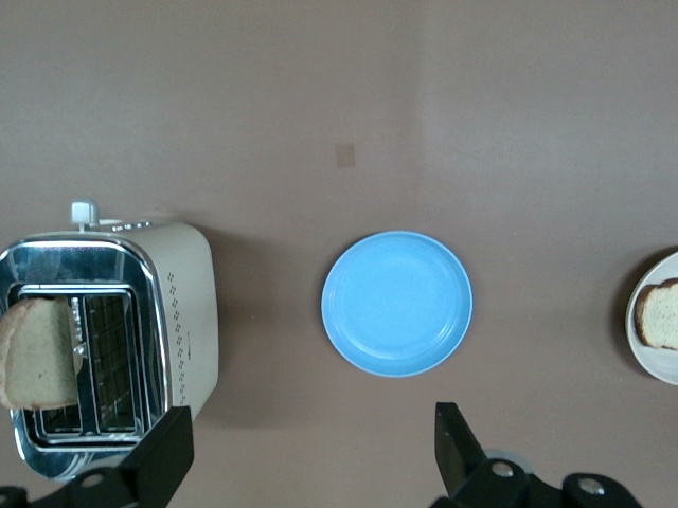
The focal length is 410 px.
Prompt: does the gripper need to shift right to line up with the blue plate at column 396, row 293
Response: yes

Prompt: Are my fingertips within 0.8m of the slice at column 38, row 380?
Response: yes

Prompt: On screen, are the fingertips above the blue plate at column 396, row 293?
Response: No.

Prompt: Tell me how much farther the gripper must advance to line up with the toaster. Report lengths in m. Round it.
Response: Only counting the approach direction, the toaster is forward of the fingertip plane by 0.21m.

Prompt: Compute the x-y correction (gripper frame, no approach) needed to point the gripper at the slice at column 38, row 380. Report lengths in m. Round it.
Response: The sideways and vertical offset from the gripper's axis to the slice at column 38, row 380 is 0.26m left and 0.06m down.

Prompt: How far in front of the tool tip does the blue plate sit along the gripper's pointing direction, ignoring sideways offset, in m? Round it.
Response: The along-axis distance from the fingertips to the blue plate works out to 0.39m.

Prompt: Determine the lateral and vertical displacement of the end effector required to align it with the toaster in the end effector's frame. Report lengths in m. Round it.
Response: In the wrist camera view, aligning the jaws with the toaster takes a move of 0.18m left and 0.02m up.

